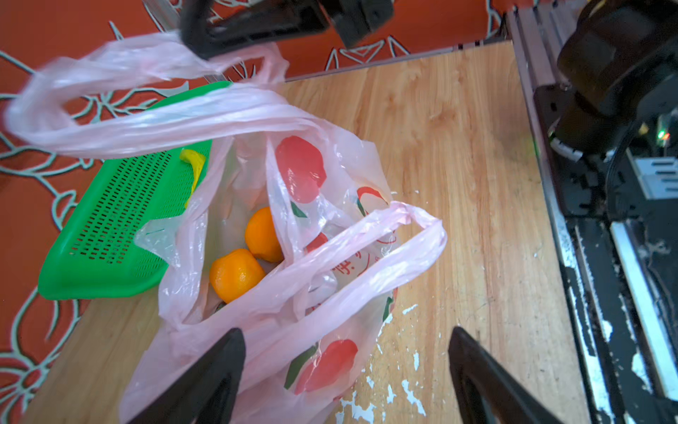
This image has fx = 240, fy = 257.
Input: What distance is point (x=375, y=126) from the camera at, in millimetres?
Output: 421
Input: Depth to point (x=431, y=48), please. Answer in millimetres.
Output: 539
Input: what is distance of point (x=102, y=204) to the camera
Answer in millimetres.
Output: 415
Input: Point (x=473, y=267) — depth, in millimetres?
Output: 271
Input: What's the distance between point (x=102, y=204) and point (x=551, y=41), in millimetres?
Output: 807
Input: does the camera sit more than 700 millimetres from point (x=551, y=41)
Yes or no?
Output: no
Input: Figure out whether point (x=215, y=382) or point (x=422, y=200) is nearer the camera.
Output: point (x=215, y=382)
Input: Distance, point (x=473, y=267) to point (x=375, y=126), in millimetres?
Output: 263
